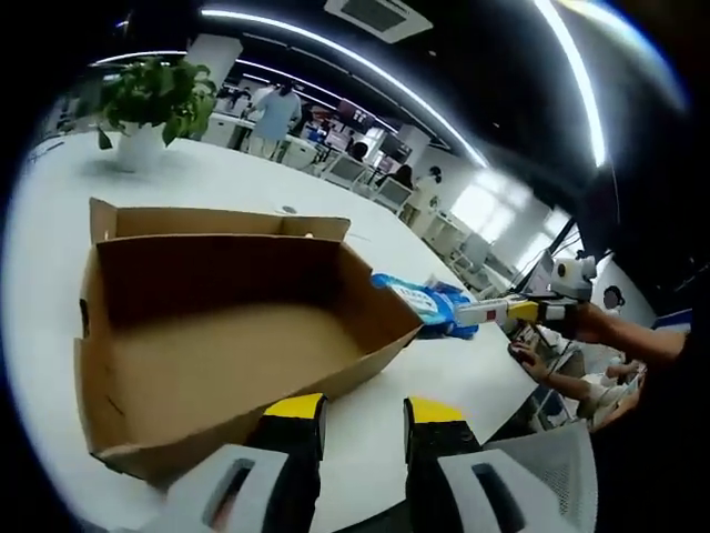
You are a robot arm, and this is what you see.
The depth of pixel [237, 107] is 3.1 meters.
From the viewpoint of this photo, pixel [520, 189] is 3.6 meters away.
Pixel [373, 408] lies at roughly 0.2 meters from the camera.
